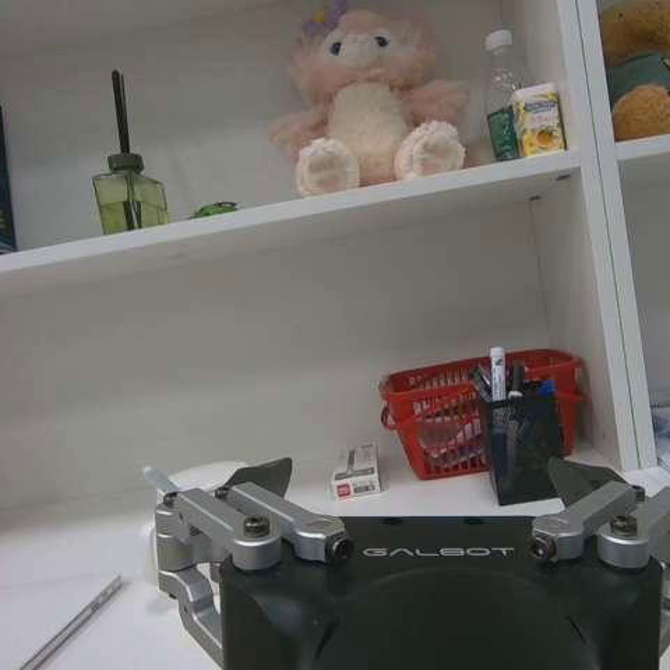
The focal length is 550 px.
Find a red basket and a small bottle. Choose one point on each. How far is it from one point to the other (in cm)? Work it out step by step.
Red basket: pixel (433, 412), depth: about 64.1 cm
Small bottle: pixel (131, 201), depth: about 66.1 cm
Gap across the image: about 44.2 cm
Depth gap = 66.1 - 64.1 = 2.0 cm
Total distance = sqrt(gap across the image^2 + depth gap^2) = sqrt(44.2^2 + 2.0^2) = 44.2 cm
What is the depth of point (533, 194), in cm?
71.1
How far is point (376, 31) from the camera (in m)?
0.673
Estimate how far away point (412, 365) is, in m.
0.817
